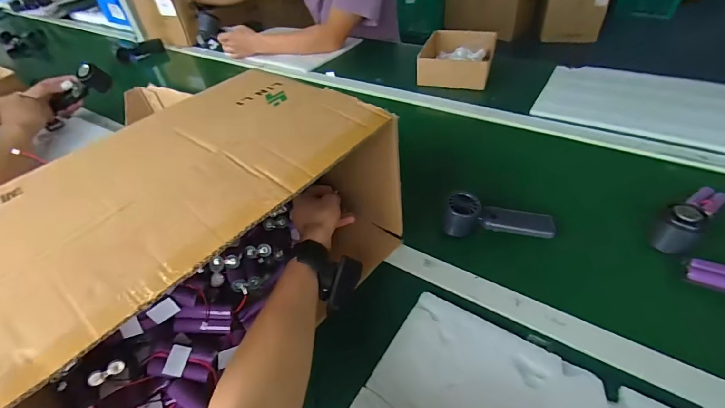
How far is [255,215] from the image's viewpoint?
312 mm

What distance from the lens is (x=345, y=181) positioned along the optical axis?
1.779 feet

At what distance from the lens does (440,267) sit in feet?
1.674

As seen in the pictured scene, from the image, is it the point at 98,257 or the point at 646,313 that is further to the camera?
the point at 646,313

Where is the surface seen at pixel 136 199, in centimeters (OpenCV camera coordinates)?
(-20.6, -0.4, 32.8)

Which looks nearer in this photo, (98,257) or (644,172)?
(98,257)

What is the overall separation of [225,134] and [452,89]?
2.260 ft

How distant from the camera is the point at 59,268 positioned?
0.919 ft

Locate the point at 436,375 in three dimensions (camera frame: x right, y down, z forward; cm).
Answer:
(8.2, 18.8, 39.4)

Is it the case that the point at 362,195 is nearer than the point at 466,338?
No

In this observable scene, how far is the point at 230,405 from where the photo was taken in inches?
10.89

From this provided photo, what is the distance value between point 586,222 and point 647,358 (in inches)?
23.68

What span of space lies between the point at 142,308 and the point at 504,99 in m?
0.817

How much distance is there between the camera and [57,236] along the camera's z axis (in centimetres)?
30.5

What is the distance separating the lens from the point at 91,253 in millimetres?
289

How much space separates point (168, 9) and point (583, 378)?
4.876 feet

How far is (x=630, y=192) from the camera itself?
759 mm

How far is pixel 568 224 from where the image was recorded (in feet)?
3.223

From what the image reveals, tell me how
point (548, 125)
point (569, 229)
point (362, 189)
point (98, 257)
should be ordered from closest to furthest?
point (98, 257) < point (362, 189) < point (548, 125) < point (569, 229)

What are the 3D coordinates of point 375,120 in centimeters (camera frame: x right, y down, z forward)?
(1.4, -9.2, 39.8)

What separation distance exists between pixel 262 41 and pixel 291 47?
90 mm

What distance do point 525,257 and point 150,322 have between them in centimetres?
105.0

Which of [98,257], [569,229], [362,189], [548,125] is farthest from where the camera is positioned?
[569,229]
